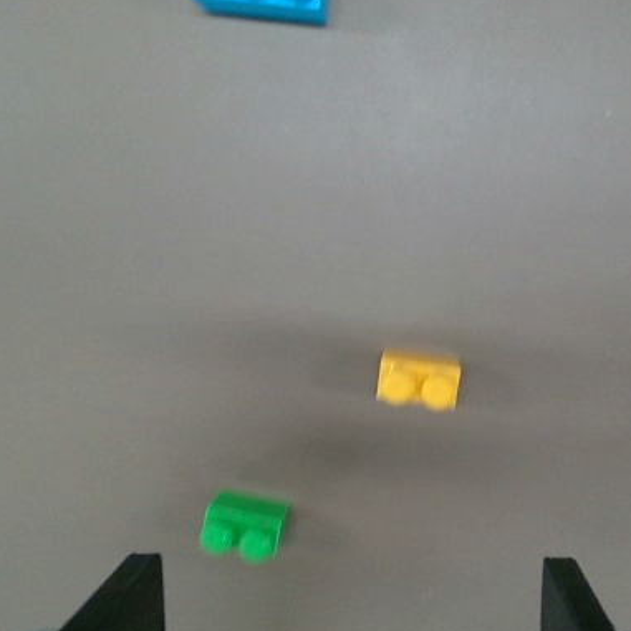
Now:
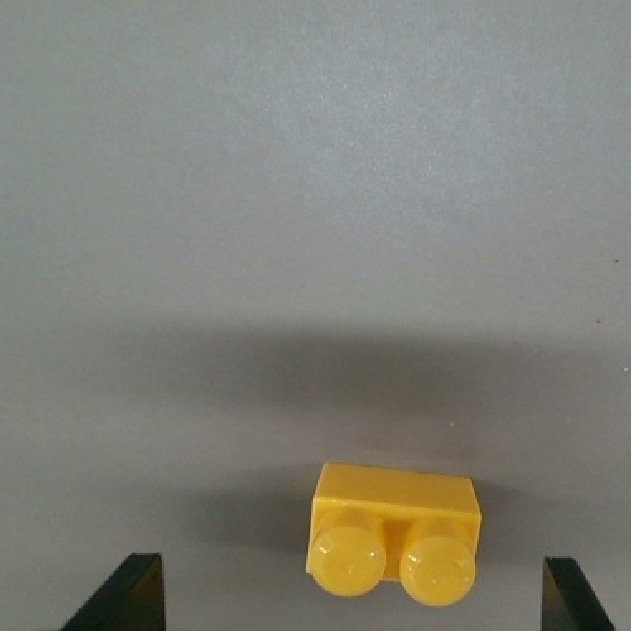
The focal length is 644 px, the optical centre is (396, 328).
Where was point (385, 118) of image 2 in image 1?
[418, 175]
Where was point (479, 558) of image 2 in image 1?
[463, 401]
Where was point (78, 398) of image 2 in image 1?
[261, 312]
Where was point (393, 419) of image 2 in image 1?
[420, 326]
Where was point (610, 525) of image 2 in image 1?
[532, 384]
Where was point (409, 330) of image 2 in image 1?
[429, 280]
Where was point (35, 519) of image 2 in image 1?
[236, 375]
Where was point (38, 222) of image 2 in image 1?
[246, 224]
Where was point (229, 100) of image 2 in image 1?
[342, 165]
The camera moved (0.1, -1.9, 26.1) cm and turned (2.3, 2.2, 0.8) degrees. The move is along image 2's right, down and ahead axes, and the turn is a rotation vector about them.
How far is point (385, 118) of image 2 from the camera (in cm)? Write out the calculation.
In image 1: (418, 175)
Lens distortion: small
With the camera's turn undone = (418, 175) rotated by (-2.3, -2.2, -0.8) degrees = (391, 202)
Parallax in y = 202 - 118 = 84 px
Pixels from centre = 202 - 328 = -126 px
Depth = (focal length · move down - pixels from centre · move ahead) / parallax = (644 · (-1.9) - (-126) · 26.1) / 84 = (-1223.6 - (-3288.6)) / 84 = 2065 / 84 = 24.6 cm
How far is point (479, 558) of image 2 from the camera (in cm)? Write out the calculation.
In image 1: (463, 401)
Lens distortion: small
With the camera's turn undone = (463, 401) rotated by (-2.3, -2.2, -0.8) degrees = (440, 426)
Parallax in y = 426 - 558 = -132 px
Pixels from centre = 426 - 328 = 98 px
Depth = (focal length · move down - pixels from centre · move ahead) / parallax = (644 · (-1.9) - 98 · 26.1) / (-132) = (-1223.6 - 2557.8) / (-132) = -3781.4 / (-132) = 28.6 cm
